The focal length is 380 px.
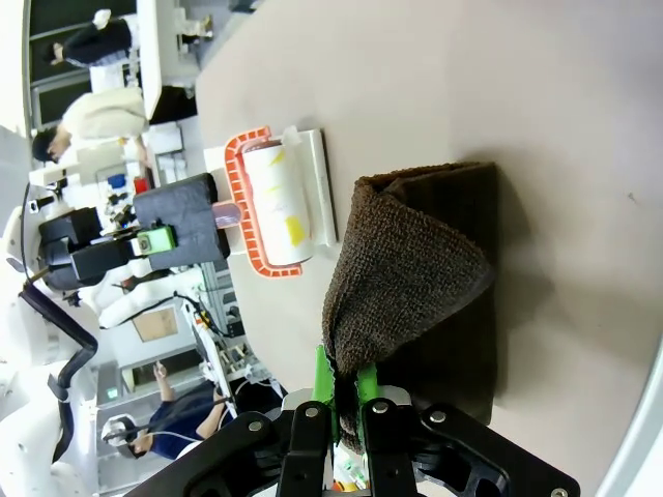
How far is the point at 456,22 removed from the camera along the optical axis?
0.173m

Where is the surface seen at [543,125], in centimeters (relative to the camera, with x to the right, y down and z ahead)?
(10.0, -6.2, 15.2)

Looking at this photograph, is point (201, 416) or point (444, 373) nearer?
point (444, 373)

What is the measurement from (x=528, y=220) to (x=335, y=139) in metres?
0.185

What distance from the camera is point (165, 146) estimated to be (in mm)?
4876

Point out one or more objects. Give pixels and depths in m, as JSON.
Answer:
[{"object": "cloth", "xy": [413, 281], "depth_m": 0.125}]

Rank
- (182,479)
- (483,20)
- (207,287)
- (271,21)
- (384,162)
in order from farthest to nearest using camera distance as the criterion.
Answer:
(207,287)
(271,21)
(384,162)
(483,20)
(182,479)

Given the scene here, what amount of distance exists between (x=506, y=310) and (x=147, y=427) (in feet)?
8.257

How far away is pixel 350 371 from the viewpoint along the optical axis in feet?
0.423

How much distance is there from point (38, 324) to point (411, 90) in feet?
1.415

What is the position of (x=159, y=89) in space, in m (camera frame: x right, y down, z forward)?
(-0.684, -0.662, 1.291)

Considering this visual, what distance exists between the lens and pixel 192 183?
337 millimetres

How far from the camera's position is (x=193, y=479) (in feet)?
0.257

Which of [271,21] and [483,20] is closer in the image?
[483,20]

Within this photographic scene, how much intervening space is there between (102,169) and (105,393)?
300.5 cm

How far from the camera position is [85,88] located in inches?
157.21

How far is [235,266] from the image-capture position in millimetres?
729

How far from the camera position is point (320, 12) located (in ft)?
0.897
